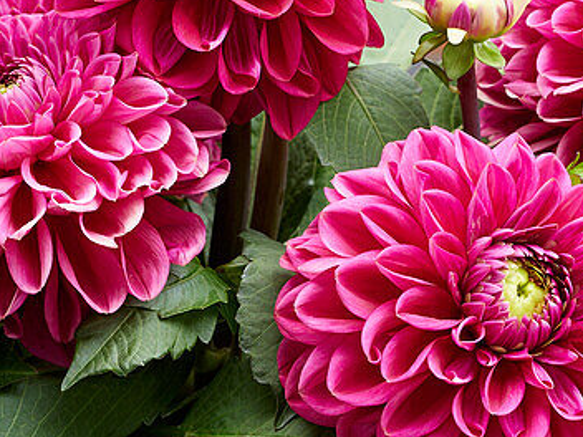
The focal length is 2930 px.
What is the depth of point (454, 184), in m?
0.792
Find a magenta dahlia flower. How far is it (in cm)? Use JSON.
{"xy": [474, 328], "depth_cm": 77.6}
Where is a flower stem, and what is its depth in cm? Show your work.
Pixel: (231, 196)
Edges: (221, 267), (242, 123)
Span in pixels = √((242 − 221)² + (267 − 123)²) = 146 px
Actual span ≈ 4.3 cm
Depth = focal length × actual span / span in pixels = 2930 × 4.3 / 146 = 86.3 cm
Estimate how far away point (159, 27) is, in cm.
79.9
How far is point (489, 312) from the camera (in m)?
0.775
